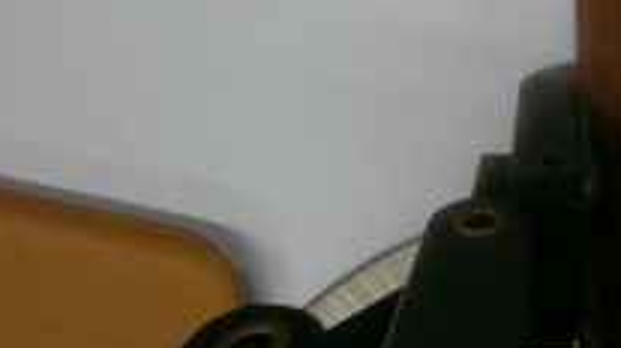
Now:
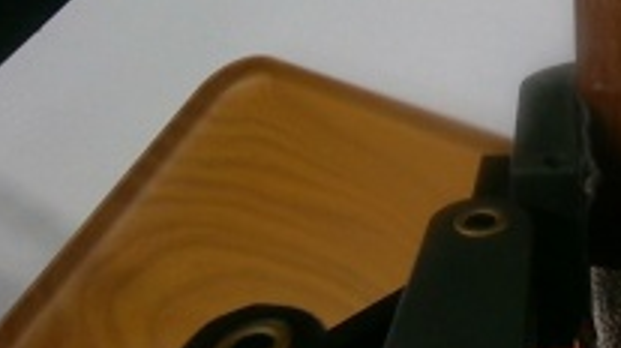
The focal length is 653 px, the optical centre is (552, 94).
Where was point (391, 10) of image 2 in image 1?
out of view
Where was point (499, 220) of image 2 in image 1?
on the gripper
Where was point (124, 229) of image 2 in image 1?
out of view
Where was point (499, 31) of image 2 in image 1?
out of view
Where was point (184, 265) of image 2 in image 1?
out of view
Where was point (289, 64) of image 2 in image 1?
out of view
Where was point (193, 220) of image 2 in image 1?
out of view
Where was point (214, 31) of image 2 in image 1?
out of view
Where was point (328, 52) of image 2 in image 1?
out of view
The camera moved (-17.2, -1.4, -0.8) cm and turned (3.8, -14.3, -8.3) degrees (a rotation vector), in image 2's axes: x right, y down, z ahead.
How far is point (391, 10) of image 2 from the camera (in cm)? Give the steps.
Match in image 1: out of view, so can't triangulate
Estimated depth ~ 38.9 cm
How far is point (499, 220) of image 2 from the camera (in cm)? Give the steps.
Match in image 1: it moves with the camera, so can't triangulate
Estimated depth ~ 7.2 cm
